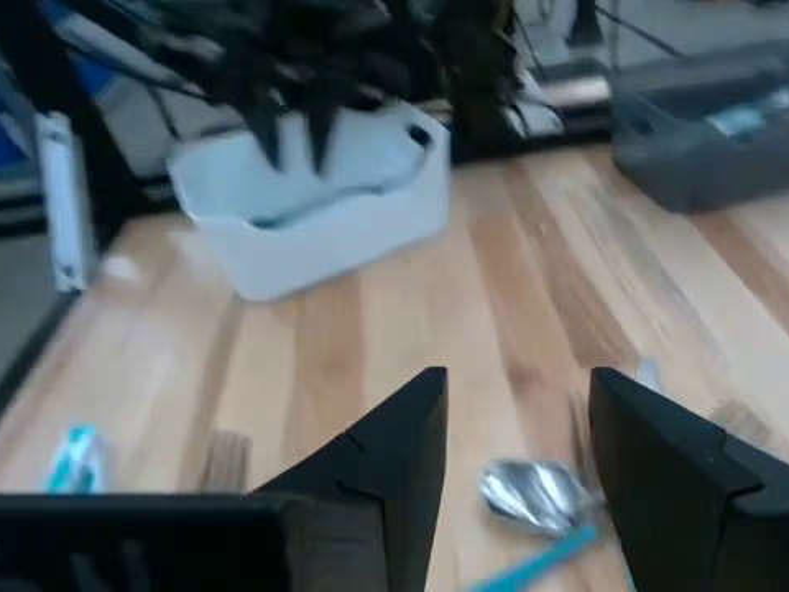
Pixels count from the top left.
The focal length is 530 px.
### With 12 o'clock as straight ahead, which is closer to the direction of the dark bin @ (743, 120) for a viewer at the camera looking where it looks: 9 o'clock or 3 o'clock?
3 o'clock

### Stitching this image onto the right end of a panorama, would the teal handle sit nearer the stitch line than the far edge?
no

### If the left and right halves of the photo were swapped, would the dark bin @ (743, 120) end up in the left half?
yes

